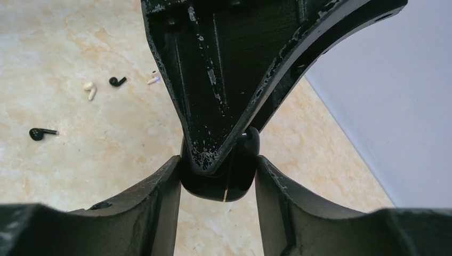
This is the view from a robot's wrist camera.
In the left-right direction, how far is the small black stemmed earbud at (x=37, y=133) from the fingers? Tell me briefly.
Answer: 0.261 m left or so.
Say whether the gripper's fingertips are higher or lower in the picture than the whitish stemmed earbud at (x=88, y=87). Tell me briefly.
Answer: In the picture, the gripper's fingertips appear lower than the whitish stemmed earbud at (x=88, y=87).
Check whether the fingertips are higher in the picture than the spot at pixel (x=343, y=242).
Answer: Yes.
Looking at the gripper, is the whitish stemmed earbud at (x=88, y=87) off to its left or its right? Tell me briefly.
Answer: Left, that's it.
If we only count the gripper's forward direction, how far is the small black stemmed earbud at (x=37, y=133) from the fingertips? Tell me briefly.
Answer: Looks like 0.123 m.
